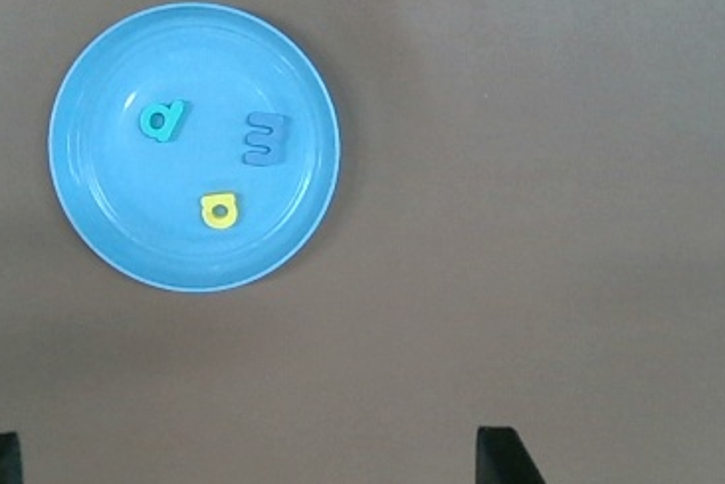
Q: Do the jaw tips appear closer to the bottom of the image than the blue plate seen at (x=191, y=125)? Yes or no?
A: Yes.
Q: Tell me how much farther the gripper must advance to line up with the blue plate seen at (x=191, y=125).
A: ~38.2 cm.
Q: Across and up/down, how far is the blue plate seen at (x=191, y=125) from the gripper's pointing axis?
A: Left: 6.8 cm, up: 4.8 cm.
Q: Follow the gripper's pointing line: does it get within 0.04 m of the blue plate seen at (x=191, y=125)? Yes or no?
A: No.
